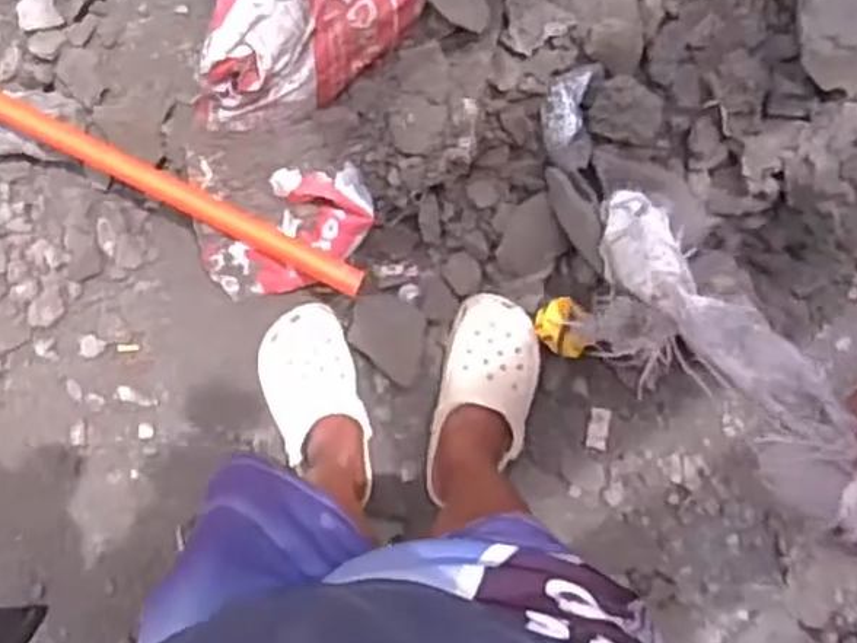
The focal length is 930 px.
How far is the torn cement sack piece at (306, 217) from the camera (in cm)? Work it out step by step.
Edge pixels: (214, 284), (362, 181)
Actual size: about 23.2 cm
Size in the image = sqrt((362 - 214)^2 + (284 - 181)^2) = 180 px
Depth = focal length * actual size / size in the image = 930 * 23.2 / 180 = 119.9 cm
